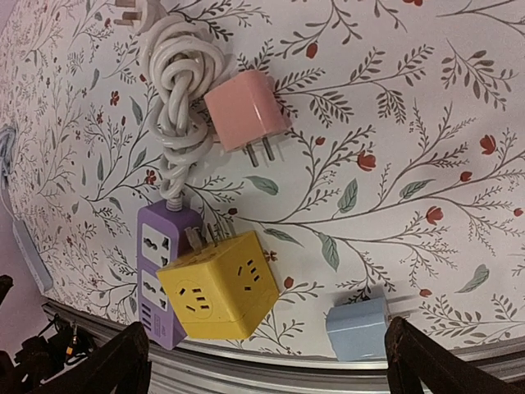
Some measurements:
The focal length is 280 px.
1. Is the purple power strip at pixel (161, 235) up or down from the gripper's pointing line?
For pointing at the purple power strip at pixel (161, 235), the required vertical shift in gripper coordinates is down.
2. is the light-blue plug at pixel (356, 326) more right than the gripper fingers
Yes
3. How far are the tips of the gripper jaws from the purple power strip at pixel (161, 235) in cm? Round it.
The purple power strip at pixel (161, 235) sits 15 centimetres from the gripper's fingertips.
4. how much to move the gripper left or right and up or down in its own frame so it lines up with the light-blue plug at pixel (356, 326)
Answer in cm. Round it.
To line the gripper up with the light-blue plug at pixel (356, 326) in its own frame, it should move 6 centimetres right and 6 centimetres down.
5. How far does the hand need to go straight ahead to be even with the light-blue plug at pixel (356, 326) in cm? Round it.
For the fingertips to be even with the light-blue plug at pixel (356, 326), the arm must advance 5 centimetres.
